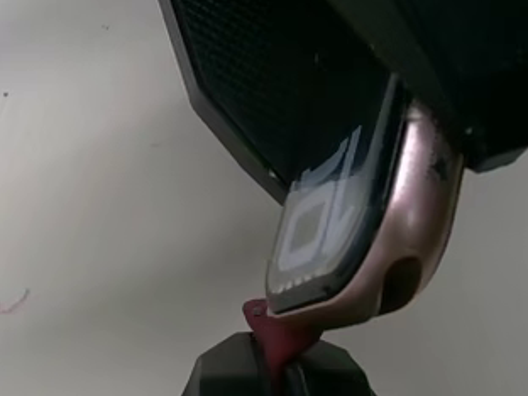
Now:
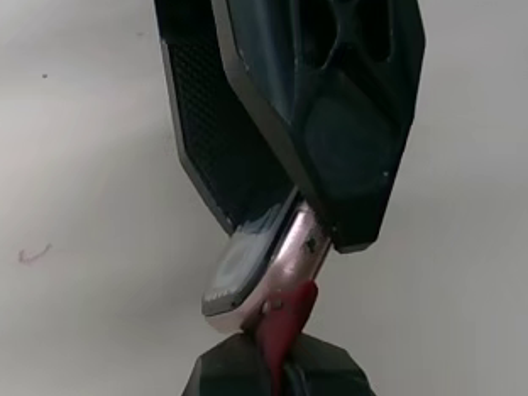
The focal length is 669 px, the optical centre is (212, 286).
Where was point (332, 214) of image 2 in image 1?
moved
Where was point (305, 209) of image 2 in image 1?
moved
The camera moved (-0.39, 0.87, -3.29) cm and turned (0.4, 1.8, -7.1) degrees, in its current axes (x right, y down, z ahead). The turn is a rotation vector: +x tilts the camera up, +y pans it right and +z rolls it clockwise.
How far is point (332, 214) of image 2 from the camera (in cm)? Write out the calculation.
Match in image 1: it moved, so can't triangulate
Depth by eye: about 8.8 cm
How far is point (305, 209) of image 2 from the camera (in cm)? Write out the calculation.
Match in image 1: it moved, so can't triangulate
Depth by eye: about 9.0 cm
